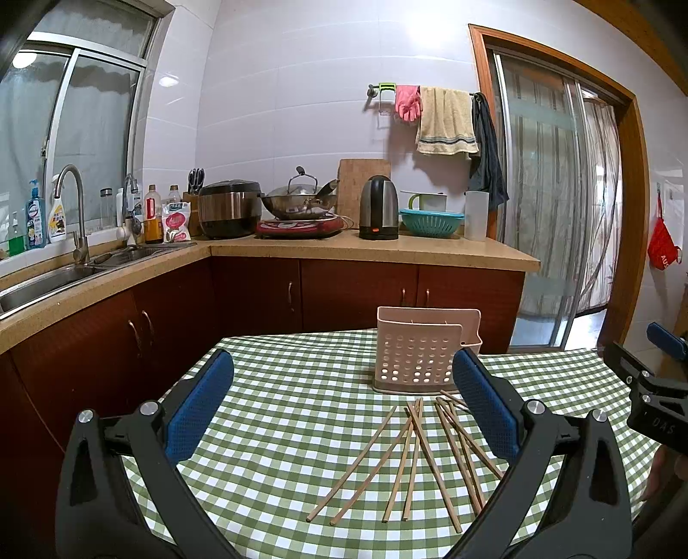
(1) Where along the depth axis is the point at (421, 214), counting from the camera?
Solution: 0.993 m
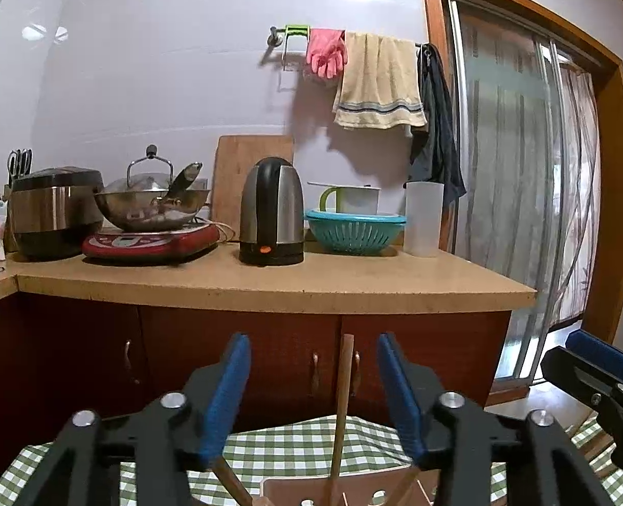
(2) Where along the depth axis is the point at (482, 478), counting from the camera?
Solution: 0.049 m
